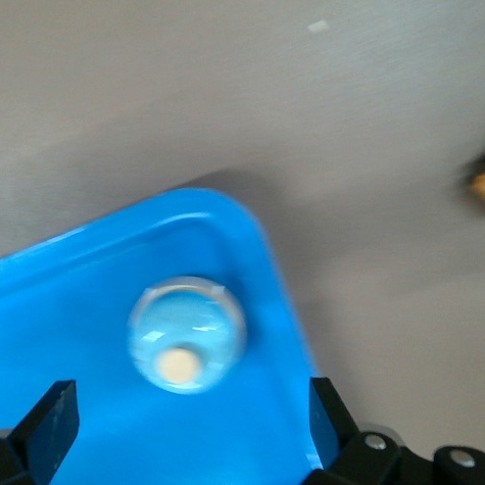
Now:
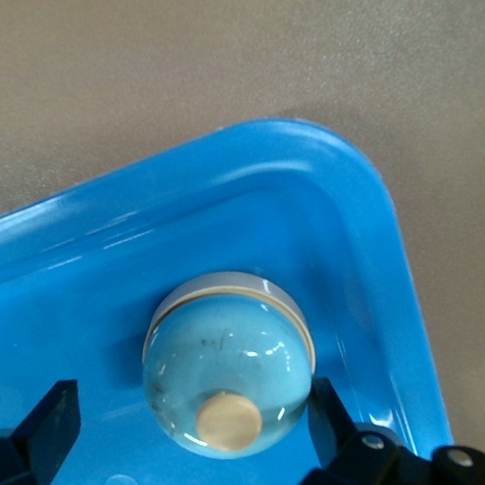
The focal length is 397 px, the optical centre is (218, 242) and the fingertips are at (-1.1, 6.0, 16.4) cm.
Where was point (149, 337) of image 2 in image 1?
[136, 318]
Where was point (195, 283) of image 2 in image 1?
[165, 282]
